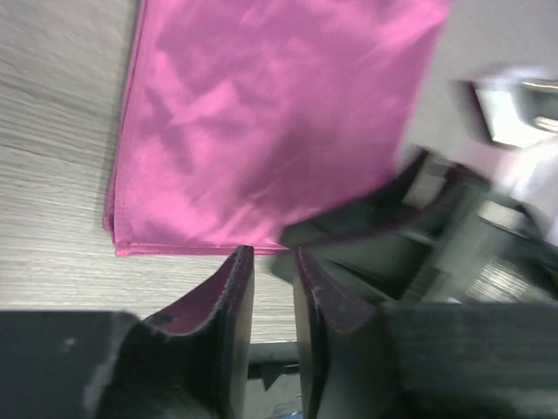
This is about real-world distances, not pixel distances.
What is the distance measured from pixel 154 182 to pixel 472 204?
0.186 metres

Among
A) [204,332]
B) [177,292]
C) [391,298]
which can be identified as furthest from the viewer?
[177,292]

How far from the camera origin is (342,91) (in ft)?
0.925

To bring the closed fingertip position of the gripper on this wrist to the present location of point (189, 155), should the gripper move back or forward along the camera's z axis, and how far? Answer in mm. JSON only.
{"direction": "forward", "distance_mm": 83}

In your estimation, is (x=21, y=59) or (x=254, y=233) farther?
(x=254, y=233)

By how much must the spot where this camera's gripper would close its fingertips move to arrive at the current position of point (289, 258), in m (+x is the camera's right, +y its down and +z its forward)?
(0.009, 0.009, 0.050)

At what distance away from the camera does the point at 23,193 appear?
0.189 meters

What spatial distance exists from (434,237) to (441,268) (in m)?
0.017

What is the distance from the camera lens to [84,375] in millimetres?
30

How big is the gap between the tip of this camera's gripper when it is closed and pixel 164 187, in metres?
0.115

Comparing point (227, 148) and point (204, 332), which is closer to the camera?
point (204, 332)

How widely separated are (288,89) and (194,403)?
0.232 m

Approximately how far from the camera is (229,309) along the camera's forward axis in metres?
0.089

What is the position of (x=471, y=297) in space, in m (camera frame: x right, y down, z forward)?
(0.109, 0.049, 0.194)

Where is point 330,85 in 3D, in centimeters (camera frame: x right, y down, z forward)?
(4.1, -10.1, 27.4)

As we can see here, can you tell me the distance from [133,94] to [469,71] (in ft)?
1.118

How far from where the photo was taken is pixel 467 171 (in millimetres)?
171

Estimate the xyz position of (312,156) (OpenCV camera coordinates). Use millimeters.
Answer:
(27, -46, 288)

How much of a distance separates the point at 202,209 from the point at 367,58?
0.185 m

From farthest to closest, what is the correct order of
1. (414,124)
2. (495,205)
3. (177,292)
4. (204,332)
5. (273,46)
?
1. (414,124)
2. (177,292)
3. (273,46)
4. (495,205)
5. (204,332)

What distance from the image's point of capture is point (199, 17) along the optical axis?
20.6 centimetres

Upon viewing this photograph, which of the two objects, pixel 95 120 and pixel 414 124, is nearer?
pixel 95 120

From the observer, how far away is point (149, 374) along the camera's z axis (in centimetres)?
4.4

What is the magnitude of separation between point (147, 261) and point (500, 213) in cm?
21.8

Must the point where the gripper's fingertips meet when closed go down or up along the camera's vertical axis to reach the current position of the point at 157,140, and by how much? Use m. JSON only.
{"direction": "up", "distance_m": 0.064}

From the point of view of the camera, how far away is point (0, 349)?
3.1 centimetres

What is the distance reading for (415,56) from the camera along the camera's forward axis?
314mm
